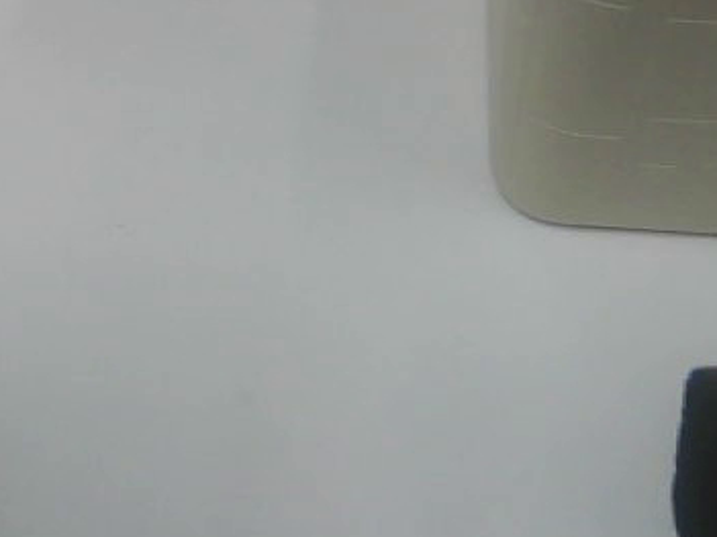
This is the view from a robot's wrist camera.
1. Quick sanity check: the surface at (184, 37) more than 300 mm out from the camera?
Yep.
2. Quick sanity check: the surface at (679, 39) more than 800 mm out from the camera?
Nope.
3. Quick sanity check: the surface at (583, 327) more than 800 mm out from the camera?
Nope.
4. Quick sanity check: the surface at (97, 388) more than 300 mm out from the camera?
Yep.
